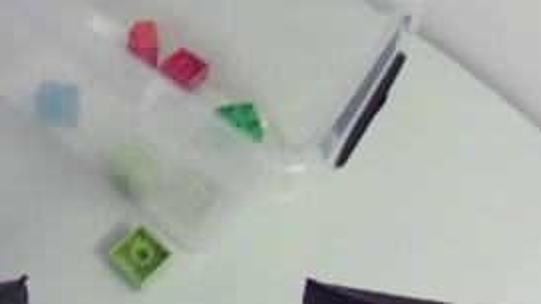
### what depth is the spot at <442, 235> at
Measure in millimeters.
400

### what depth is the spot at <498, 82> at
Measure in millimeters.
557

### what depth is the spot at <500, 187> at
Measure in millimeters.
460

